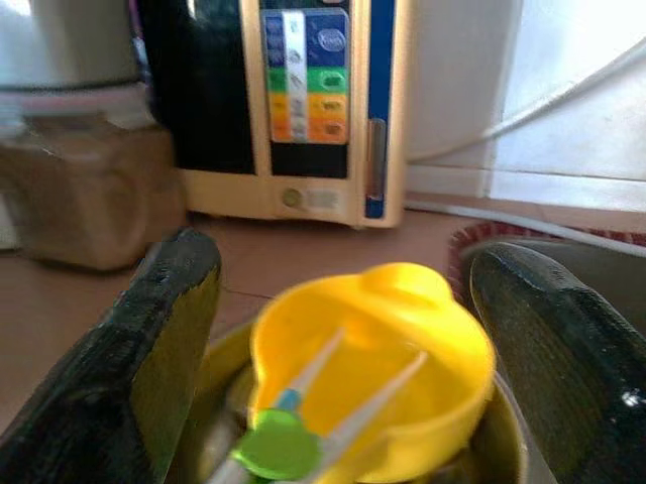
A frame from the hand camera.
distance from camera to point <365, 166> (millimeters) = 354
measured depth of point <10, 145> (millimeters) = 296
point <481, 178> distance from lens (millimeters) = 495
